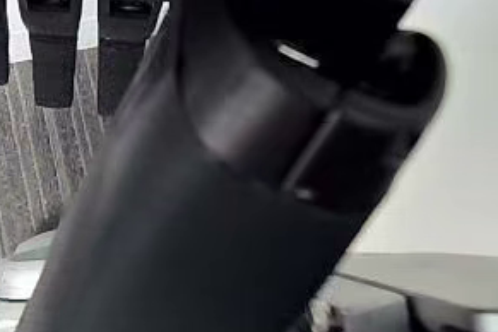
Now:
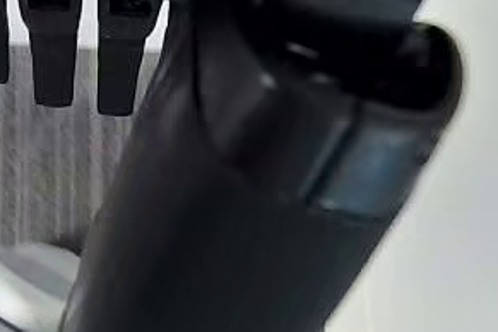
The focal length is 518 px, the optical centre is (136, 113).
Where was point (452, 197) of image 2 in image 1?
hidden
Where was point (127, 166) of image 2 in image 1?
on the gripper
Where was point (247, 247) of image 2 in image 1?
on the gripper
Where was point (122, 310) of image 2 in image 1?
on the gripper
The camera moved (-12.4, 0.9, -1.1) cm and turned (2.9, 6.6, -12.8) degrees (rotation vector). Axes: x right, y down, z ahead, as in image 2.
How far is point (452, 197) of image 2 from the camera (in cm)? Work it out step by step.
Match in image 1: hidden, so can't triangulate
Estimated depth ~ 43.1 cm
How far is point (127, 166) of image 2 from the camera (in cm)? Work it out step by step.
Match in image 1: it moves with the camera, so can't triangulate
Estimated depth ~ 6.8 cm
